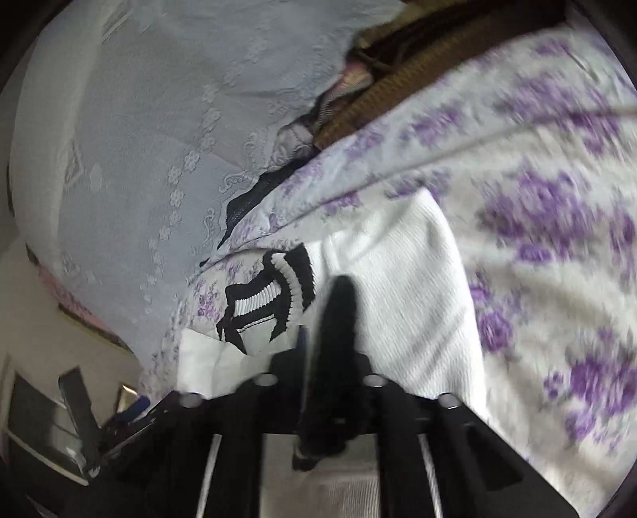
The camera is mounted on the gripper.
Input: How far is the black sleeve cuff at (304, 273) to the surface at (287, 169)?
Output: around 34.7 cm
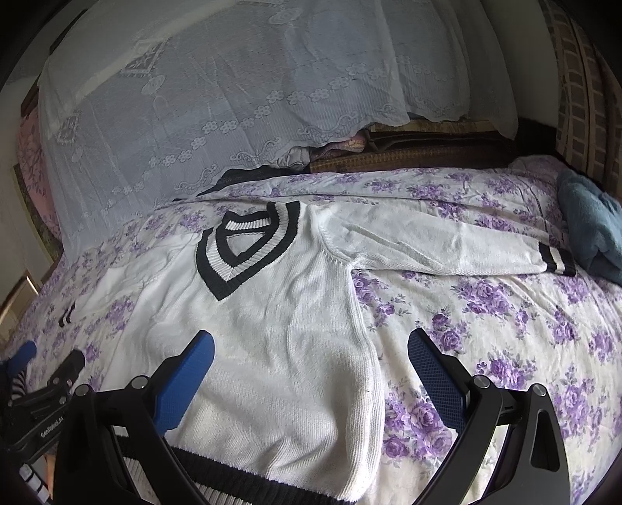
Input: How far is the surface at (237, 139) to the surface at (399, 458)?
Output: around 76.5 cm
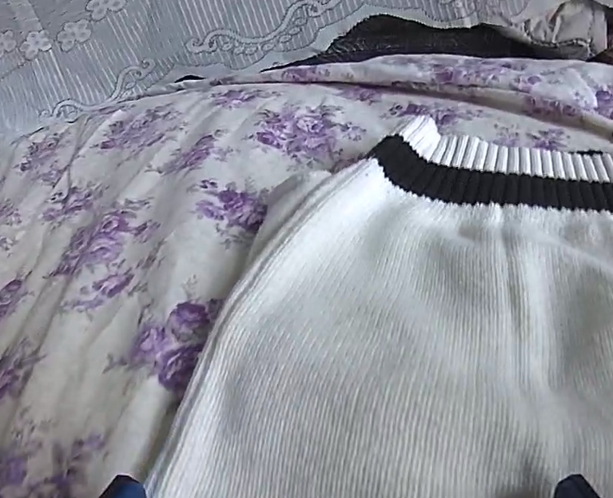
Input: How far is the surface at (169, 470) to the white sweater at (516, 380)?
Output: around 10.9 cm
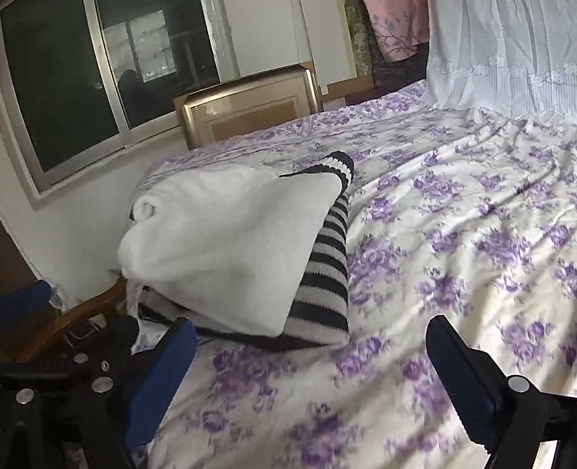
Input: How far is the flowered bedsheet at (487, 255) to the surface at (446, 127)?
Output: around 44.5 cm
